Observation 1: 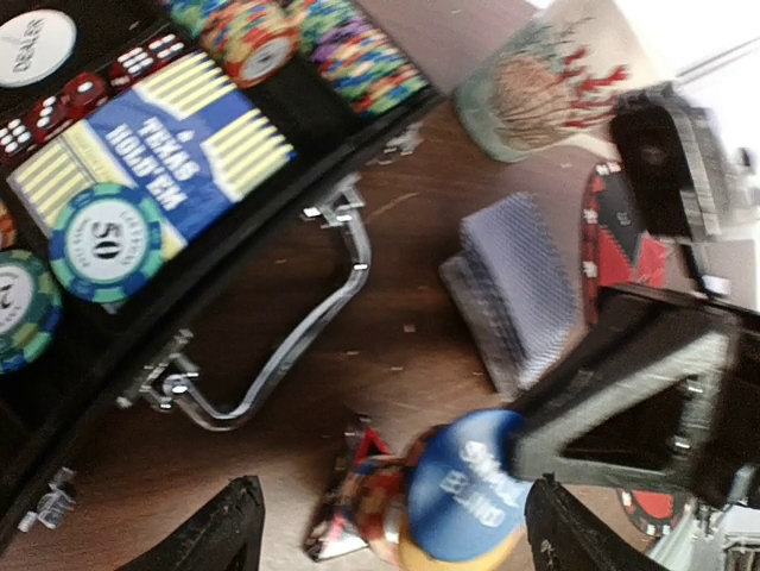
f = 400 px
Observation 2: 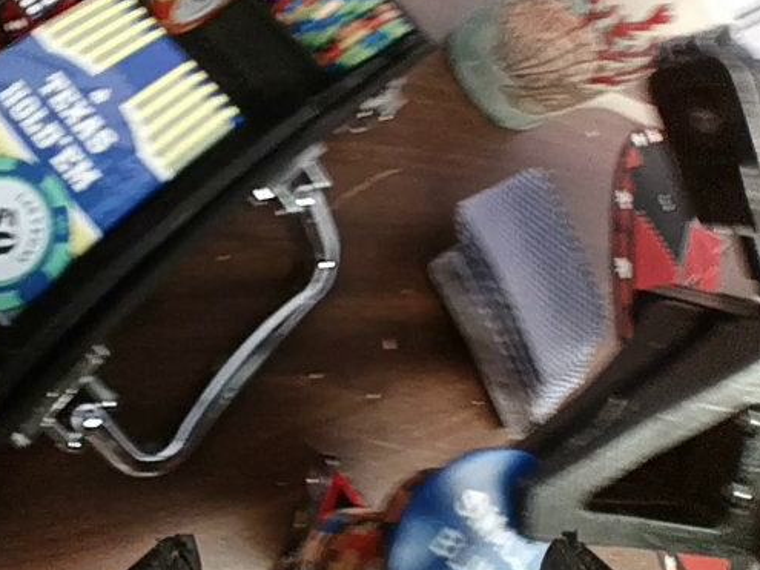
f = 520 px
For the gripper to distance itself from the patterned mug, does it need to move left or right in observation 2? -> Left
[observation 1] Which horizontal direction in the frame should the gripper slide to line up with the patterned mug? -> Right
